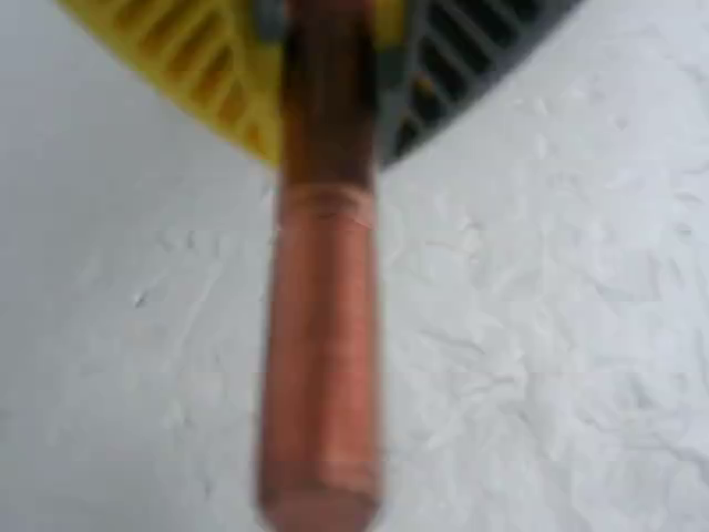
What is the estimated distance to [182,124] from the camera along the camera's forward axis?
0.591ft

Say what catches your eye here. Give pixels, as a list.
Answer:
- bolt (320, 331)

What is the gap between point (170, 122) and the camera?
18.0 cm
